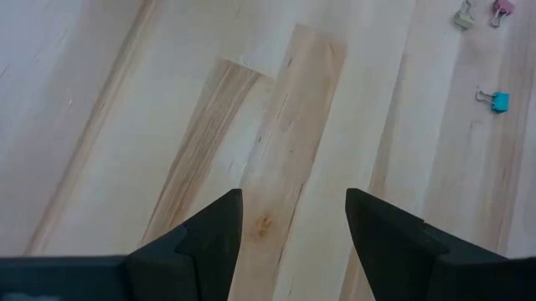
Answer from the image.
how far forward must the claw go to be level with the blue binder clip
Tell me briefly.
Estimated 125 mm.
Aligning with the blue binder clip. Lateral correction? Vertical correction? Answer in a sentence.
Slide 176 mm to the right and 21 mm up.
